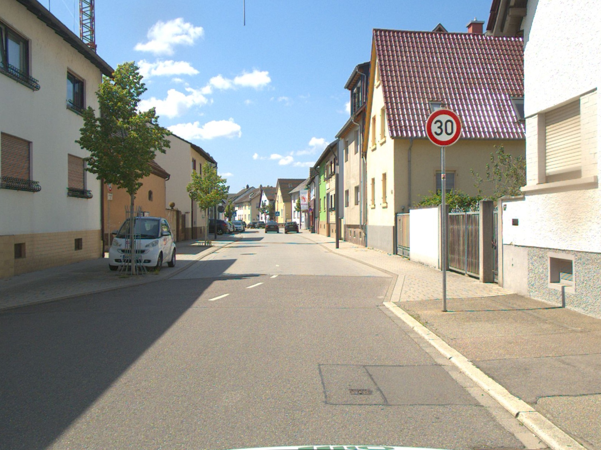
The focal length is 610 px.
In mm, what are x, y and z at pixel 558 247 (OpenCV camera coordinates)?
(4328, 357, 10075)

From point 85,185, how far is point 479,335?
1771cm

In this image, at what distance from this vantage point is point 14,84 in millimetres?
16087

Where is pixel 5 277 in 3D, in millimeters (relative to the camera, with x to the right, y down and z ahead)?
(-7404, 1264, 15380)

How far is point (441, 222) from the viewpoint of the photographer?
17.7 m

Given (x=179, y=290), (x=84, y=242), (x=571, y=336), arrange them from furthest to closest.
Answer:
(x=84, y=242) → (x=179, y=290) → (x=571, y=336)

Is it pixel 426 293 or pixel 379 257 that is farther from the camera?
pixel 379 257

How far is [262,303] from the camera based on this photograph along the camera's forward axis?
11154 mm

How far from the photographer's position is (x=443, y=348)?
23.8 ft

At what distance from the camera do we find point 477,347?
7.19 meters

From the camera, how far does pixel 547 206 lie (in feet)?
34.2

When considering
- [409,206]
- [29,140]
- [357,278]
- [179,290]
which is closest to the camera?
[179,290]

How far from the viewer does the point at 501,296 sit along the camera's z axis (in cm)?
1137

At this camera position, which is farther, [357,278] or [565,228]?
[357,278]

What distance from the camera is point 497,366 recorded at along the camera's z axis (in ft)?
20.5

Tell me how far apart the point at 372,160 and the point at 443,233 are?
14.6 meters

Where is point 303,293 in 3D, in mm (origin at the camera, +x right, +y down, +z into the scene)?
(67, 1350, 12471)

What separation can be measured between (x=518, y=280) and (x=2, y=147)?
41.7 ft

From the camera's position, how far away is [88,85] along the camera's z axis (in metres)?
22.4

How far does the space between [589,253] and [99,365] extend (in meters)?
7.03

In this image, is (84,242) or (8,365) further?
(84,242)

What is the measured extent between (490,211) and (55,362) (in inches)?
393

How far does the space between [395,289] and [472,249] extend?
10.6 ft
